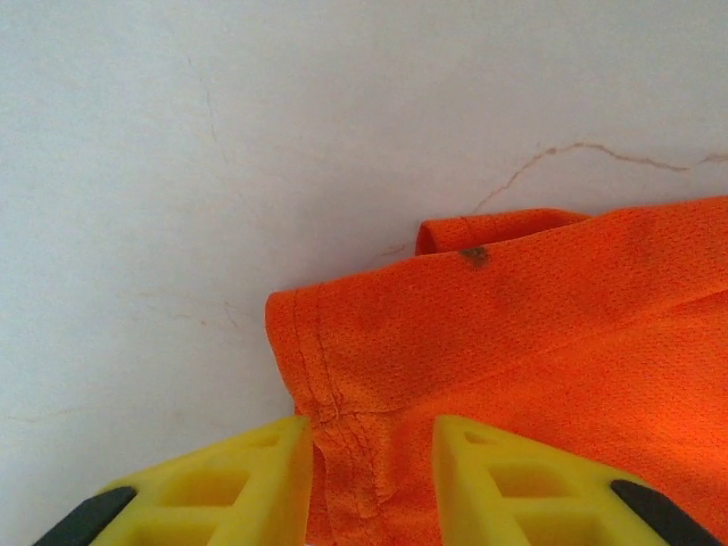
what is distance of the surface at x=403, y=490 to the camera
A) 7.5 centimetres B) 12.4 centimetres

B) 12.4 centimetres

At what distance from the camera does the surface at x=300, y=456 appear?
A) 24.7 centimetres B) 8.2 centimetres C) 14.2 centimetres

B) 8.2 centimetres

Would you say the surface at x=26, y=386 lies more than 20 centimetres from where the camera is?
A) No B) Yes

A) No

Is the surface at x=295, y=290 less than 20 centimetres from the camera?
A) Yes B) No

A) Yes

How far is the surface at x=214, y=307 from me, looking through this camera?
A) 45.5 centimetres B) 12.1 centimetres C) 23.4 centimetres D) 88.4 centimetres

B) 12.1 centimetres

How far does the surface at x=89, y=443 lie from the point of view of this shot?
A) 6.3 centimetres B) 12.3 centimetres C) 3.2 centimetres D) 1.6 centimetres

B) 12.3 centimetres

